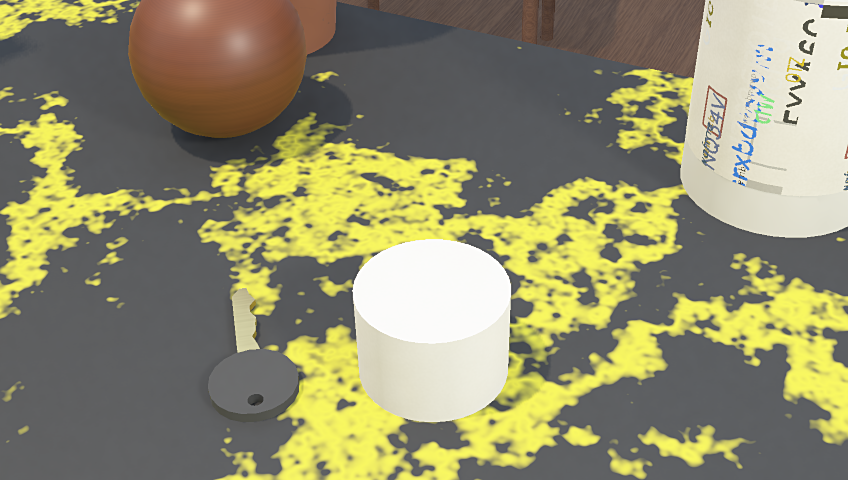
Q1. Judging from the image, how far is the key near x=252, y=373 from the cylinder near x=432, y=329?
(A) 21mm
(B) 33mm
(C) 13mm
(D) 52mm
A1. (D) 52mm

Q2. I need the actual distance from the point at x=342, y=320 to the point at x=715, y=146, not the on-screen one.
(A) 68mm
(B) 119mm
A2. (B) 119mm

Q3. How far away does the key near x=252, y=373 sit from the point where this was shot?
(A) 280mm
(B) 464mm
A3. (A) 280mm

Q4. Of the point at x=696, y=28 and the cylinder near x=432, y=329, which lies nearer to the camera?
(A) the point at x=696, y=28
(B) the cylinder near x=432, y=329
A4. (B) the cylinder near x=432, y=329

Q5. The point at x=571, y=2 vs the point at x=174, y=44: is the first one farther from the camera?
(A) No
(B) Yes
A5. (B) Yes

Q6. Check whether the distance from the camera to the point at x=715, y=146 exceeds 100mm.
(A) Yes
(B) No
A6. (A) Yes

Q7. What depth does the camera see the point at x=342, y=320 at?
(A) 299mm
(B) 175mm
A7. (A) 299mm

